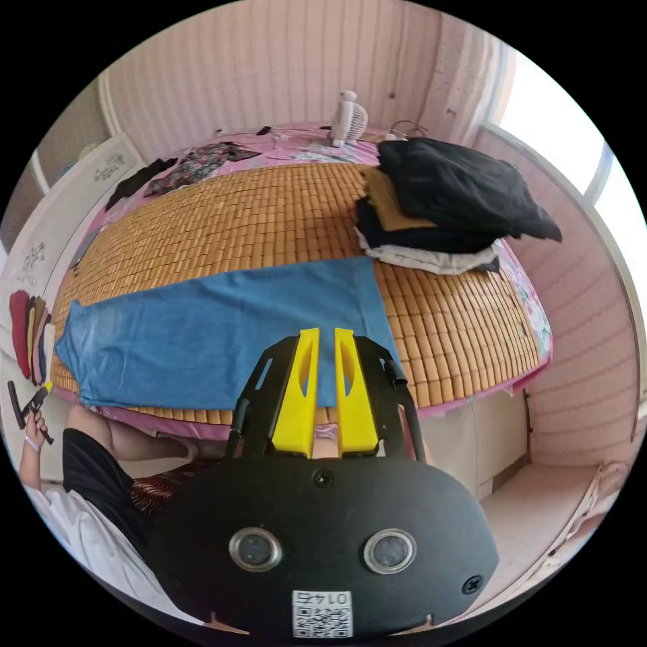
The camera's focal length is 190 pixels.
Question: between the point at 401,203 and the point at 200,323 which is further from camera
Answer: The point at 200,323.

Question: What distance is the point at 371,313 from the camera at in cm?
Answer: Roughly 29.1 centimeters.

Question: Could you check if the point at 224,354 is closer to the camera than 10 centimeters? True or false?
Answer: False.

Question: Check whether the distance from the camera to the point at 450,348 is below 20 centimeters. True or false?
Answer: False.

